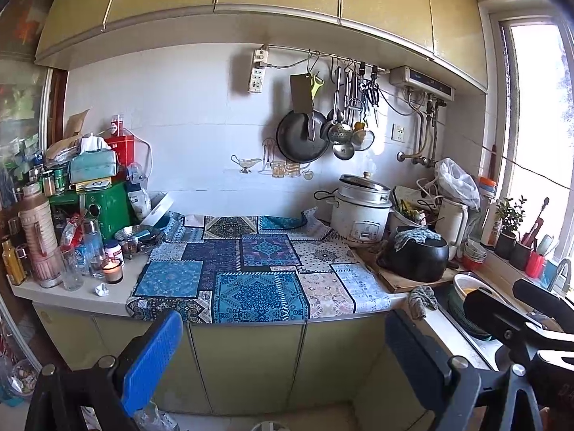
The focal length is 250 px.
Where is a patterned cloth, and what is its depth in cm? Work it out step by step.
Location: (244, 296)
Edges: (214, 298), (303, 296)
Size in the image = √((303 - 214)² + (298 - 296)²) = 89 px
Physical size ≈ 24.6 cm
Distance from the camera = focal length · physical size / size in the image = 250 · 24.6 / 89 = 69.1 cm
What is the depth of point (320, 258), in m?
0.894
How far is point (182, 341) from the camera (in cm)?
65.3
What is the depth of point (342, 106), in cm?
88.1
